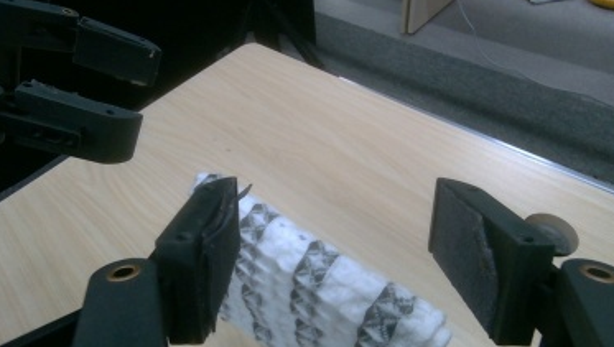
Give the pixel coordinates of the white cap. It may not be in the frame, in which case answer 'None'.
None

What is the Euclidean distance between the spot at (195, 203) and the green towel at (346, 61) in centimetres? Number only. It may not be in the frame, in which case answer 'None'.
None

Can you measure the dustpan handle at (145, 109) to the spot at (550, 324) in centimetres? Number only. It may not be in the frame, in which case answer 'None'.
None

Estimate how far from the lens the spot at (331, 231) is. (Unit: centimetres) Number only.
38.5

Point to the towel. It may not be in the frame, in which case answer 'None'.
(315, 301)

